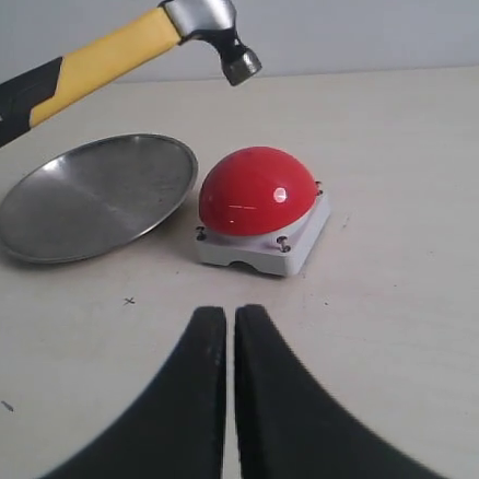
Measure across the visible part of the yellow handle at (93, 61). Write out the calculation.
Physical size: about 2.3 cm
Edges: (85, 47), (106, 83)
Size in pixels = sqrt((106 - 85)^2 + (83 - 47)^2) = 42 px
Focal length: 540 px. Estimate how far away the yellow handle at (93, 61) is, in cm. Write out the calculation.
Depth = focal length * physical size / size in pixels = 540 * 2.3 / 42 = 29.6 cm
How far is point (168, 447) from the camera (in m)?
0.067
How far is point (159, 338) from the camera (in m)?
0.377
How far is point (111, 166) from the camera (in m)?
0.591
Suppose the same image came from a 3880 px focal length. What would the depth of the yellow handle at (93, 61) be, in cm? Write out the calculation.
Depth = focal length * physical size / size in pixels = 3880 * 2.3 / 42 = 212.5 cm
